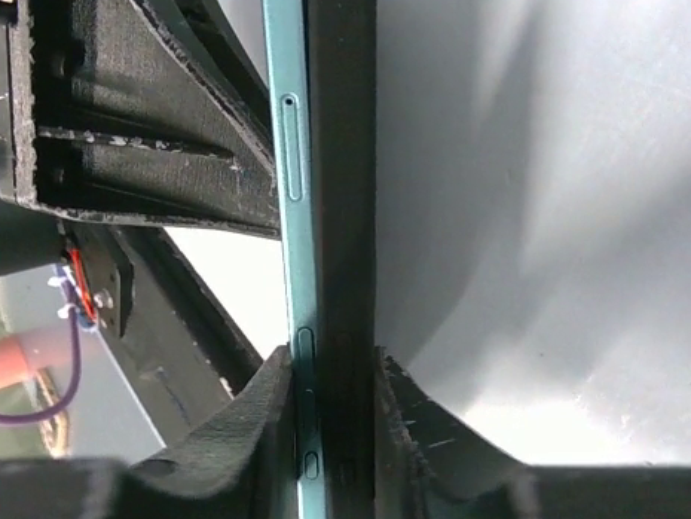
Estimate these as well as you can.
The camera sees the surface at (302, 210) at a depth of 11.4 cm.
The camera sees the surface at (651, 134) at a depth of 11.4 cm.
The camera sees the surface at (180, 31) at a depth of 14.4 cm.
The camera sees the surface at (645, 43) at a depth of 11.1 cm.
